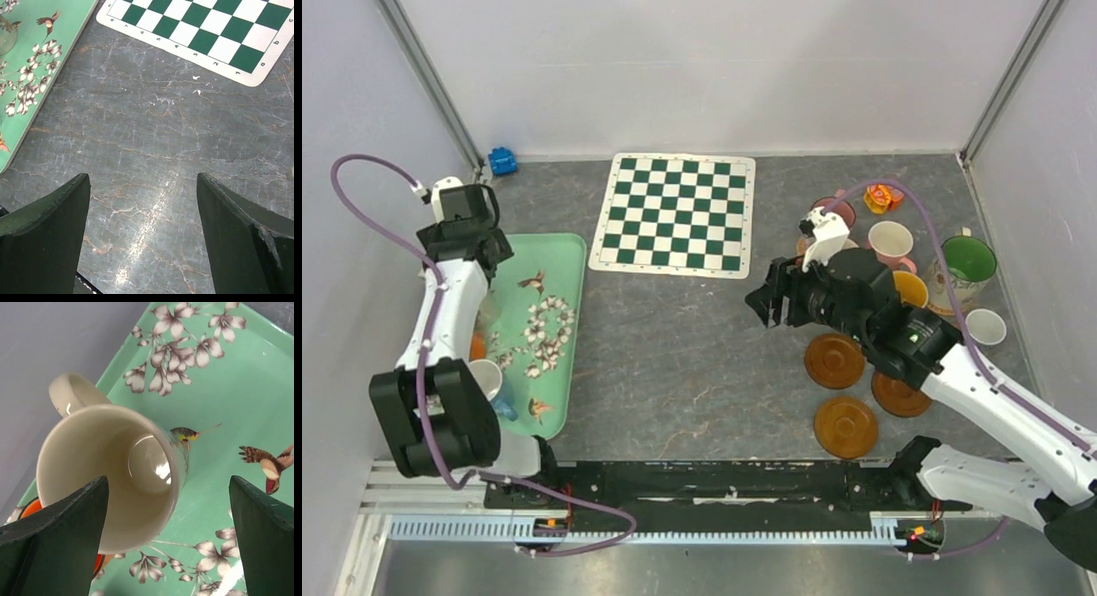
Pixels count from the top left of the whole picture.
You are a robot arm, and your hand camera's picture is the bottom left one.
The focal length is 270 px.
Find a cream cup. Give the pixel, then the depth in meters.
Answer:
[111,468], 0.253 meters

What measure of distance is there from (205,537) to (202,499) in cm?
4.2

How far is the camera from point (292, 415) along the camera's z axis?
0.847 feet

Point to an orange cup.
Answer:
(30,507)

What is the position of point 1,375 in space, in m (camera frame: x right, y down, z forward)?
(-0.114, -0.057, 0.218)

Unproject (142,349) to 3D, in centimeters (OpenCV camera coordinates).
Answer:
(-0.4, -11.1, 29.9)

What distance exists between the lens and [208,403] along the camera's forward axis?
280 millimetres

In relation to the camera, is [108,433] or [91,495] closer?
[91,495]

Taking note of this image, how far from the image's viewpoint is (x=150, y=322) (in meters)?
0.291

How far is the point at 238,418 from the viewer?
0.894 feet

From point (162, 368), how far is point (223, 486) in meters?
0.145

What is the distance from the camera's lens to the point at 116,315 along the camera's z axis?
28.0 centimetres

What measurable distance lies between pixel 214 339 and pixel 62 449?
197 millimetres

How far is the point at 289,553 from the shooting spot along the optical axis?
2.78 inches

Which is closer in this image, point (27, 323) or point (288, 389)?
point (27, 323)

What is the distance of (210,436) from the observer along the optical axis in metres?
0.281

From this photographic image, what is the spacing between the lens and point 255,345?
0.872 ft

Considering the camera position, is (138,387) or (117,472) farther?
(138,387)

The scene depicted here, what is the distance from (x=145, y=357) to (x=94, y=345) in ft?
0.181
